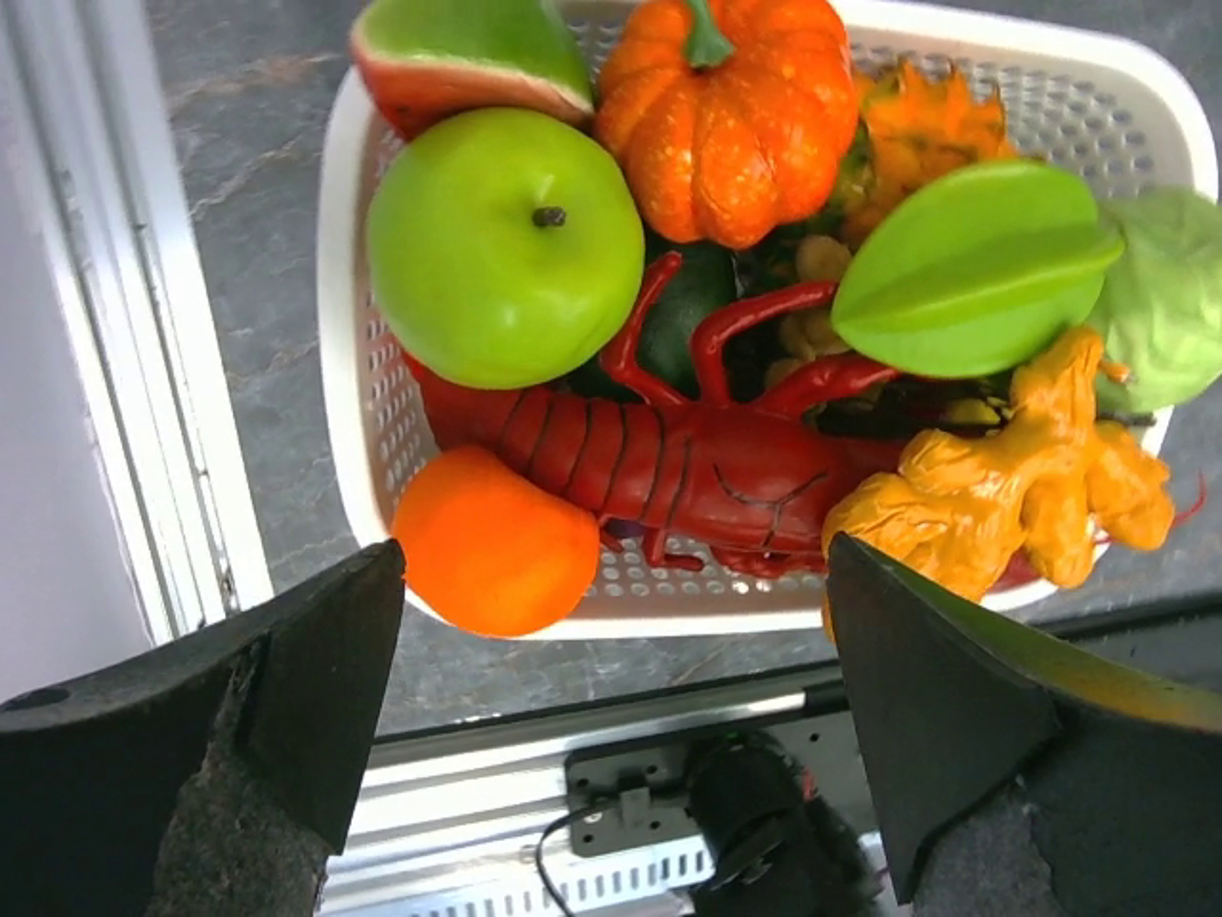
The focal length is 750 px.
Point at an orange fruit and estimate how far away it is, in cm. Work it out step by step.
Location: (493, 541)
Edge pixels: (399, 498), (580, 600)
Apparent size = √((580 - 399)² + (600 - 498)²) = 208 px
Physical size ≈ 7.3 cm
Depth = focal length × physical size / apparent size = 750 × 7.3 / 208 = 26.3 cm
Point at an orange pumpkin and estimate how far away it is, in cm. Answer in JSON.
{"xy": [726, 113], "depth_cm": 20.7}
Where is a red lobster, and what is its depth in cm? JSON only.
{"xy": [688, 476], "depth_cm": 25.9}
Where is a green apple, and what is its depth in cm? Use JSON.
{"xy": [506, 247], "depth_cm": 19.5}
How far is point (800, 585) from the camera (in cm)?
33.1
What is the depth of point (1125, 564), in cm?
47.2
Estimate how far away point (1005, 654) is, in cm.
8.8
